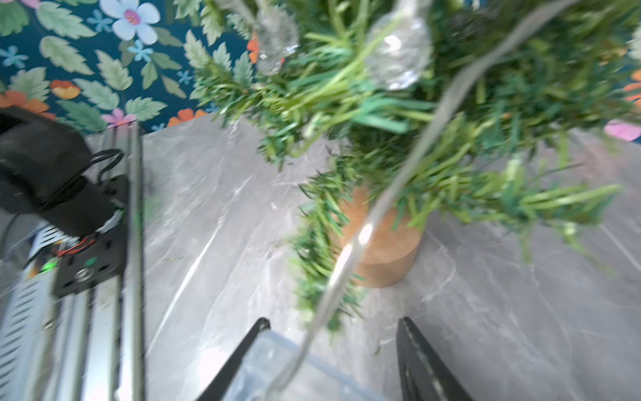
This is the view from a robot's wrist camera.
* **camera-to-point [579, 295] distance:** 224 millimetres.
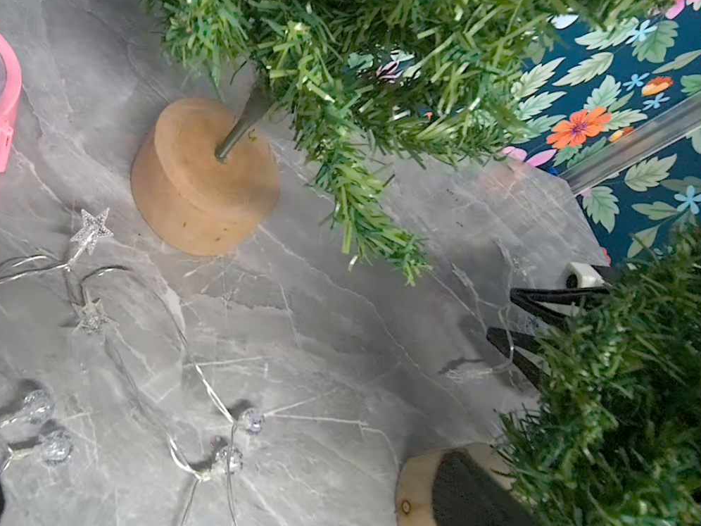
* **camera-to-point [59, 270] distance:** 270 millimetres.
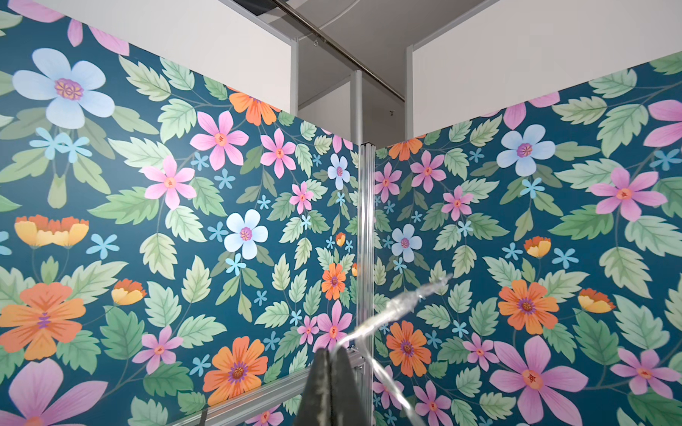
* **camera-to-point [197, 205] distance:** 422 millimetres.
